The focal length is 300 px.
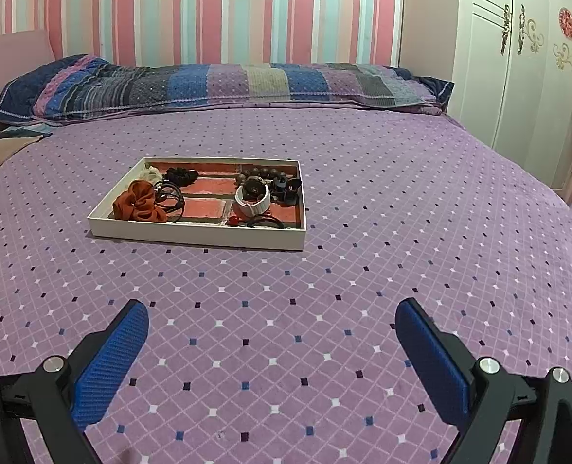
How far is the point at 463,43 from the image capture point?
1.043 m

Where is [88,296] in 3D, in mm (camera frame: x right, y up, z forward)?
(-238, -82, 304)

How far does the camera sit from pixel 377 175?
633 millimetres

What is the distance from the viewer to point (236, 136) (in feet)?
2.576

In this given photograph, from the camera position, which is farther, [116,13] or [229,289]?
[116,13]

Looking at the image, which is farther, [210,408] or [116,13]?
[116,13]

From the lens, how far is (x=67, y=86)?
39.48 inches

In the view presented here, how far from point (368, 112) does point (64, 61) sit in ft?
5.374

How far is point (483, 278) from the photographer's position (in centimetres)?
36.8

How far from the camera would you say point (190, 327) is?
290mm

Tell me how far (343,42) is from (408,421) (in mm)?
1876

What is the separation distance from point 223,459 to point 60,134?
1.161 metres

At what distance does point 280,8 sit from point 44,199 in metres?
1.590

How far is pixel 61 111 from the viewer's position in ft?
3.104

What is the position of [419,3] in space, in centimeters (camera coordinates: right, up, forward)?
(79.5, 129.4, 122.7)

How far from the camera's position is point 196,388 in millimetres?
235

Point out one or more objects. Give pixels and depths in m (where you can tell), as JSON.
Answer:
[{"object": "orange fabric scrunchie", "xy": [137, 203], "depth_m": 0.390}, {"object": "tray", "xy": [195, 238], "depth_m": 0.399}, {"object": "white bangle", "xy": [253, 200]}, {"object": "bed", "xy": [415, 210], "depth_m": 0.518}]

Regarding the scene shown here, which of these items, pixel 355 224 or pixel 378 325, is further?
pixel 355 224
